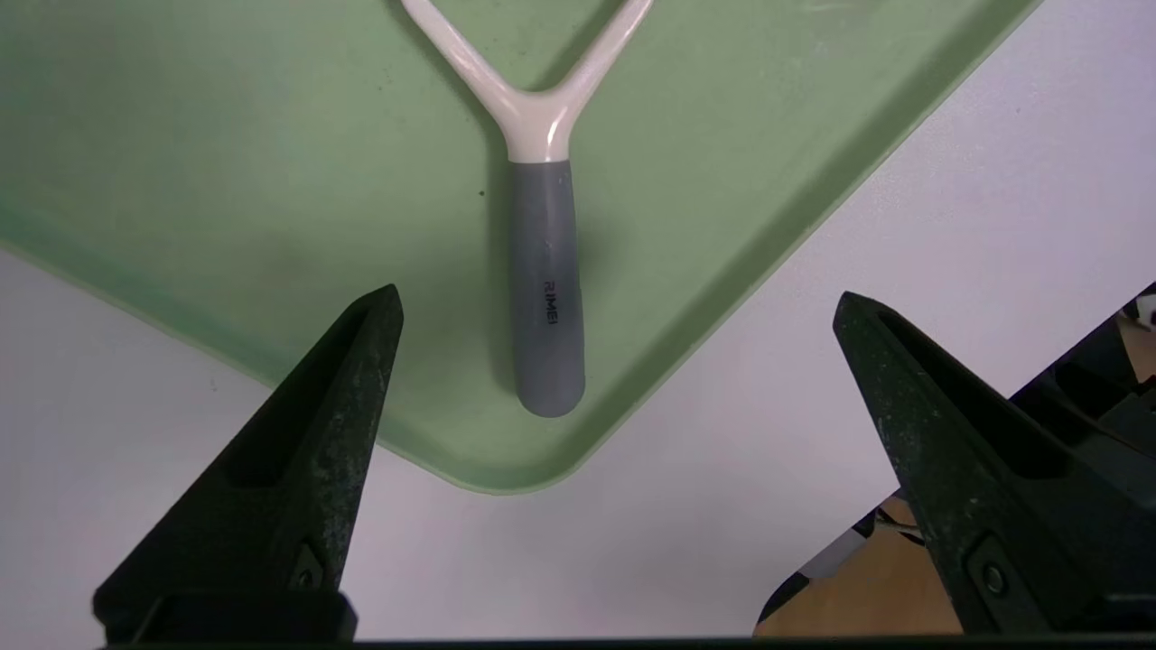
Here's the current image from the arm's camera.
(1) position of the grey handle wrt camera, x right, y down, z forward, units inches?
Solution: -0.4, -1.1, 6.4
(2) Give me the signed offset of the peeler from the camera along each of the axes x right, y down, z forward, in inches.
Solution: -0.4, -2.2, 6.1
